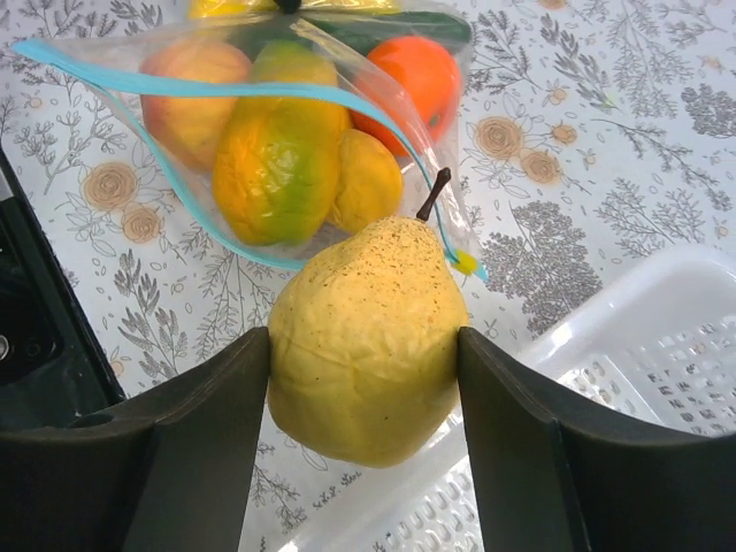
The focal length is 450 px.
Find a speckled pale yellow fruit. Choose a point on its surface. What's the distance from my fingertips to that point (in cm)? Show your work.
Where the fingertips would meet: at (364, 339), depth: about 14.9 cm
Speckled pale yellow fruit: at (363, 324), depth: about 13.0 cm
Ahead = object depth - fingertip depth = 13.0 - 14.9 = -1.9 cm
Right of the fingertips: about 0.0 cm
Down from the fingertips: about -0.7 cm
Distance = sqrt(ahead^2 + right^2 + down^2) = sqrt((-1.9)^2 + 0.0^2 + (-0.7)^2) = 2.0 cm
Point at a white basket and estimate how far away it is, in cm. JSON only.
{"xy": [648, 350], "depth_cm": 28.8}
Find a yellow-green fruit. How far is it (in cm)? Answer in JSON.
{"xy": [372, 183], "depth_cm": 27.5}
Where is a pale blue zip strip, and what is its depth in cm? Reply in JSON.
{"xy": [100, 77], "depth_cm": 17.6}
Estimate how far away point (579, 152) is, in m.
0.366
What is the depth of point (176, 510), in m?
0.076
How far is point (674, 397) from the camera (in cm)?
29.1
